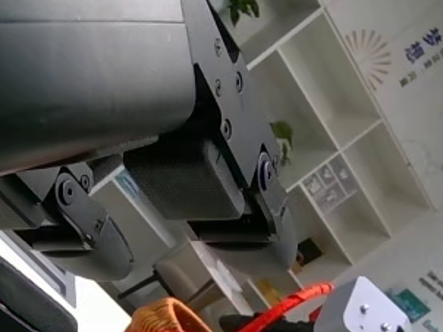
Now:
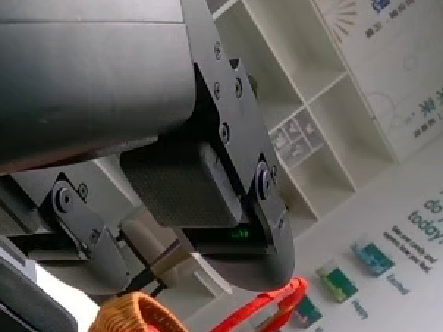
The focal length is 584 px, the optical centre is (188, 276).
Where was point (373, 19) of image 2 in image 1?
[407, 69]
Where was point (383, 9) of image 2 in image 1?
[417, 59]
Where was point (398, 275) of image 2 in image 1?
[434, 321]
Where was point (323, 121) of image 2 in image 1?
[357, 167]
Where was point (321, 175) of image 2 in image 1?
[356, 220]
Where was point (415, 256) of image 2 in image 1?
out of view
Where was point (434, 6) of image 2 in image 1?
out of view
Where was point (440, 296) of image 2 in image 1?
out of view
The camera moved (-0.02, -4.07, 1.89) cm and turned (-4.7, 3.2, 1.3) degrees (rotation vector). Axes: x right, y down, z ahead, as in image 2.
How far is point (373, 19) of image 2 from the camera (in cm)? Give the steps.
Match in image 1: (407, 69)
Lens distortion: small
Corrected for the turn = (407, 69) rotated by (4.7, -3.2, -1.3) degrees = (372, 13)
Shift in y = 13 - 19 = -6 px, too small to triangulate
Estimated depth ≈ 358.8 cm
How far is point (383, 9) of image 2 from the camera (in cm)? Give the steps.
Match in image 1: (417, 59)
Lens distortion: small
Corrected for the turn = (417, 59) rotated by (4.7, -3.2, -1.3) degrees = (382, 3)
Shift in y = 3 - 9 = -6 px, too small to triangulate
Estimated depth ≈ 356.6 cm
